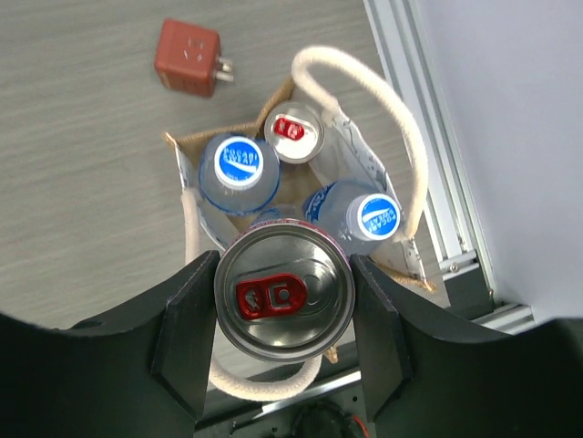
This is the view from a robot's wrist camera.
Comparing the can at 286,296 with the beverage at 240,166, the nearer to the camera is the can.
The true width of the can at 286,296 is 5 cm.
